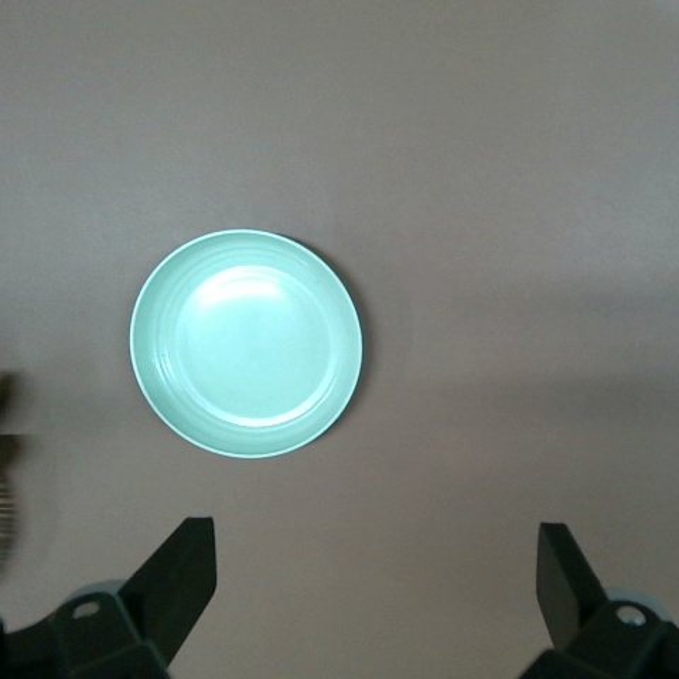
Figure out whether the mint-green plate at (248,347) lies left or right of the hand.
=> Left.
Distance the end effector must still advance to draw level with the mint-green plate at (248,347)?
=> 13.0 in.
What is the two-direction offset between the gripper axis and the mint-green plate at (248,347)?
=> 5.4 in to the left / 1.3 in up.
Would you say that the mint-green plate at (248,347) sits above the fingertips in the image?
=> Yes.
